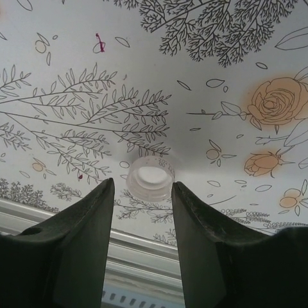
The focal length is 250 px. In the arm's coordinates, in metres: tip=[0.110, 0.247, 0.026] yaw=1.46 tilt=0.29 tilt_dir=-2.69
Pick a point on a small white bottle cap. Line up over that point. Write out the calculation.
Small white bottle cap: pixel (150, 179)
Going straight down, the gripper lands at: (146, 168)
Gap right in the image ≈ 0.002 m
Gap up in the image ≈ -0.009 m
Image right, in the arm's axes = (cos(yaw), sin(yaw)) = (cos(1.46), sin(1.46)) = (0.111, 0.994)
Image up, in the arm's axes = (-sin(yaw), cos(yaw)) = (-0.994, 0.111)
Move = gap right × image right + gap up × image up = 0.002 × (0.111, 0.994) + (-0.009) × (-0.994, 0.111) = (0.009, 0.001) m
Goal = tip + move = (0.110, 0.247) + (0.009, 0.001) = (0.119, 0.248) m
Length of the move = √(0.009² + 0.001²) = 0.009 m
Already lined up (within 0.02 m)? 0.009 < 0.02, so yes
